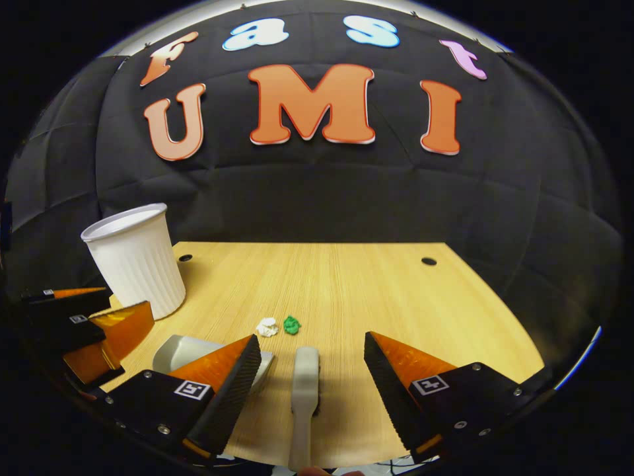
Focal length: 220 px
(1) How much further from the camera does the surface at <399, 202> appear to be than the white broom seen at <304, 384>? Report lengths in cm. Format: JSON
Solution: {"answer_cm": 39.2}
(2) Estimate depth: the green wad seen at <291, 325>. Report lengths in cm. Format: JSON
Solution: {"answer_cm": 37.3}
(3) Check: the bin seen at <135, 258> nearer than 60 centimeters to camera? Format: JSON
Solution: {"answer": true}
